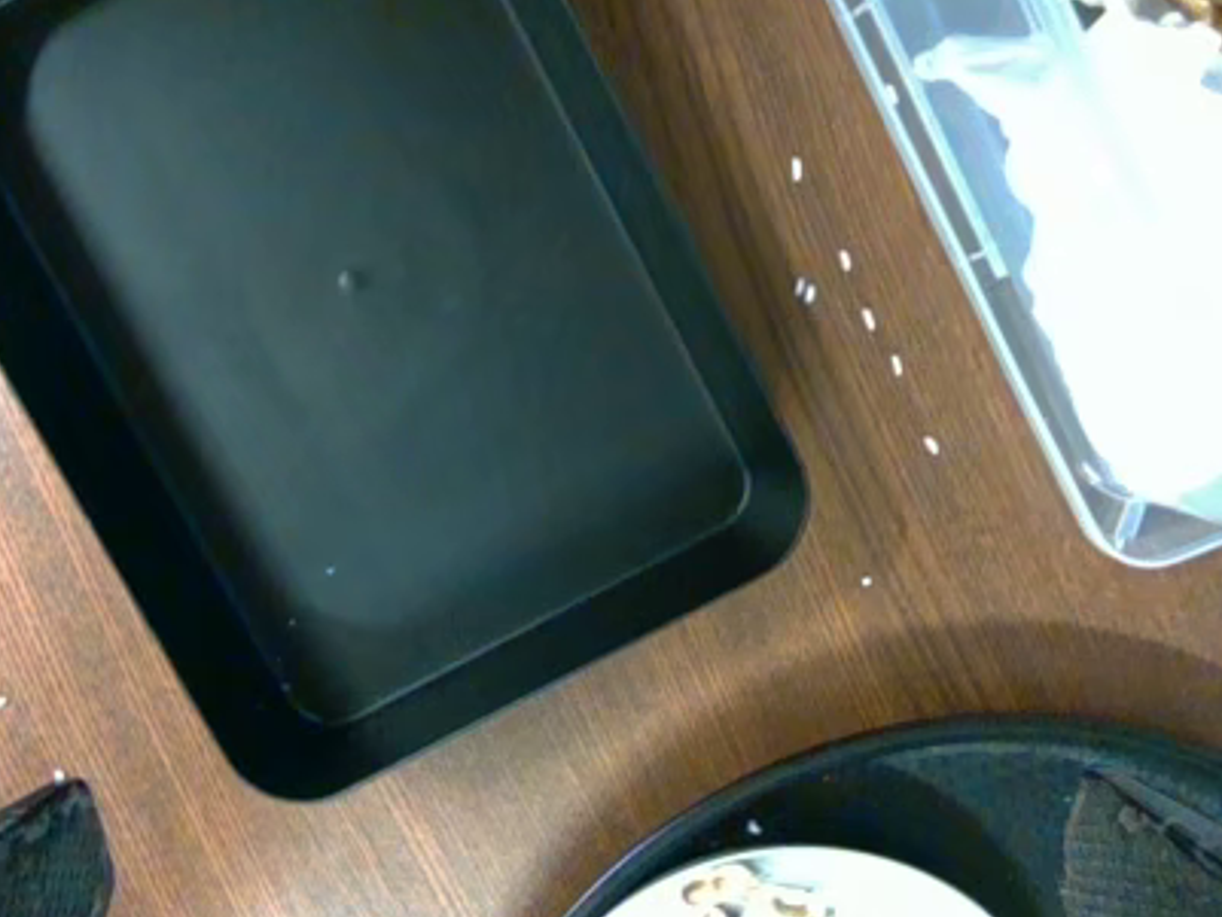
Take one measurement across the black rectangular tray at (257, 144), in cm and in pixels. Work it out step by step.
Real size ~ 19.5 cm
Opposite edges: (22, 402), (610, 98)
Size in the image = sqrt((610 - 22)**2 + (402 - 98)**2) = 662 px
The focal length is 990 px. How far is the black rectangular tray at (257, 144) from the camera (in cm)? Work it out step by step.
Distance = focal length * real size / size in the image = 990 * 19.5 / 662 = 29.2 cm
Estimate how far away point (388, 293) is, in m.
0.313
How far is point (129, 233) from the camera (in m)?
0.309
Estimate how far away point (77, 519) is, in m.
0.318
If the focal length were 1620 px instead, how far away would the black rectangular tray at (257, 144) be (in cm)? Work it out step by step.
Distance = focal length * real size / size in the image = 1620 * 19.5 / 662 = 47.7 cm
